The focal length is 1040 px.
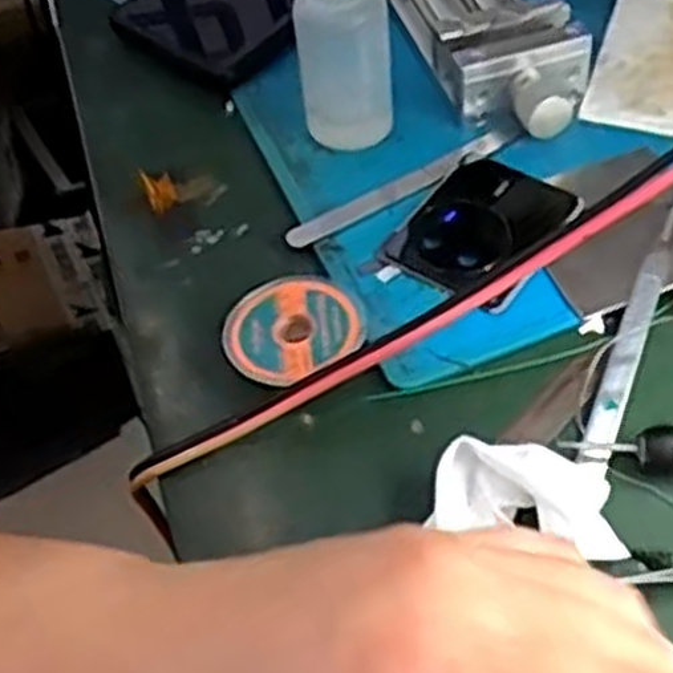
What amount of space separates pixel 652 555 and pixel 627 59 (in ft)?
0.73

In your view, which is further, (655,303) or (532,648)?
(655,303)

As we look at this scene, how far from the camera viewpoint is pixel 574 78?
0.40 metres

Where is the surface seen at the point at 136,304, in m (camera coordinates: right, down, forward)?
(-0.068, -0.011, 0.365)

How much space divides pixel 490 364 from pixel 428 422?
30 millimetres

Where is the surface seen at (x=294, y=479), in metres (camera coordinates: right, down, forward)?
(-0.013, 0.044, 0.329)

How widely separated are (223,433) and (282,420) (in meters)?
0.02

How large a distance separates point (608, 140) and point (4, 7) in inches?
24.98

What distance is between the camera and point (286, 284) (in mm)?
354

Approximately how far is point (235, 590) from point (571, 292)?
163mm

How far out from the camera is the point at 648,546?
29.6 centimetres

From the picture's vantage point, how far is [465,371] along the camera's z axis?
340 millimetres

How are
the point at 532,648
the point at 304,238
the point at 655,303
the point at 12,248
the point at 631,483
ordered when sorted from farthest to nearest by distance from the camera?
the point at 12,248 → the point at 304,238 → the point at 655,303 → the point at 631,483 → the point at 532,648

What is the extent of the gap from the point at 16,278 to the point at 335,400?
944mm

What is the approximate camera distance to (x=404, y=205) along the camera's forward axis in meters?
0.39

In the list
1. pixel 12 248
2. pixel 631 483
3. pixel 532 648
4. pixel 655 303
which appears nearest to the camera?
pixel 532 648

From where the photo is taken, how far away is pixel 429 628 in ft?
0.69

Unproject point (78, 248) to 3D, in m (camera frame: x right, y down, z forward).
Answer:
(-0.288, -0.100, 1.197)

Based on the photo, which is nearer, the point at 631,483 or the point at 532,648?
the point at 532,648

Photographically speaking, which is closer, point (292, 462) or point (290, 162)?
point (292, 462)

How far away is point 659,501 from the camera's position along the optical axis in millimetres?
303

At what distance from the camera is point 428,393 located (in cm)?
33.8

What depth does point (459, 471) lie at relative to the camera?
1.014ft
